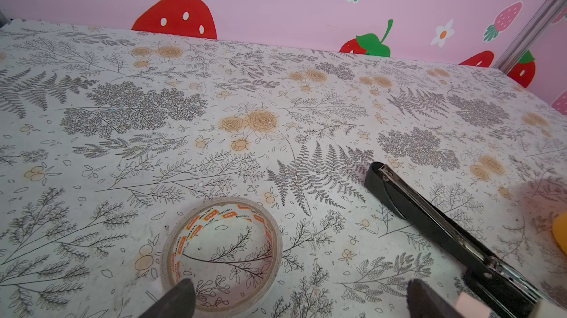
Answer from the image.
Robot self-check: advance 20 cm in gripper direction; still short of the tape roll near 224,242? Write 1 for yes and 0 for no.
0
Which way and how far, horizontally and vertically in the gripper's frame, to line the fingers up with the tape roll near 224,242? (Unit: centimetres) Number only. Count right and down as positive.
(-7, 6)
